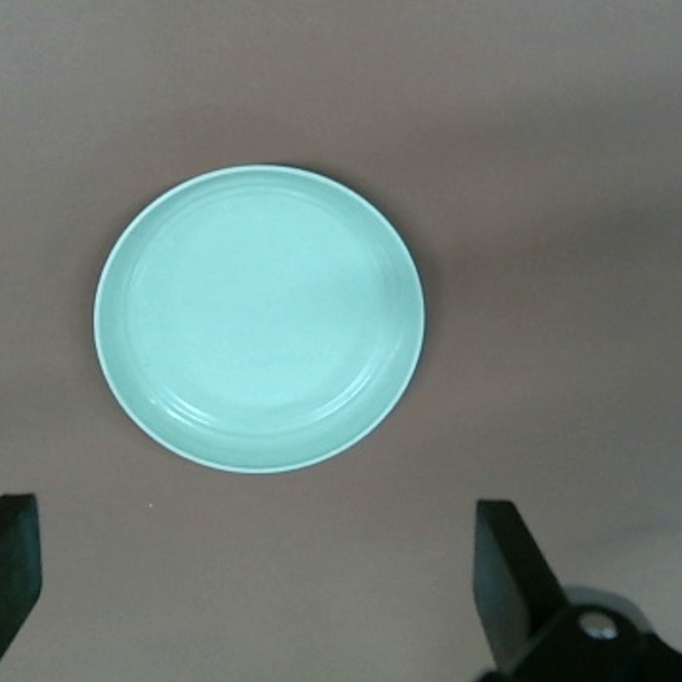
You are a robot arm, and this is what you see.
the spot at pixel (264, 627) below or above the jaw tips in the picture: below
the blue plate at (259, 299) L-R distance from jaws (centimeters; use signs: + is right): -2.0
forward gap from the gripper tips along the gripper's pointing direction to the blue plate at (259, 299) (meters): 0.305
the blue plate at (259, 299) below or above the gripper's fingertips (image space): above
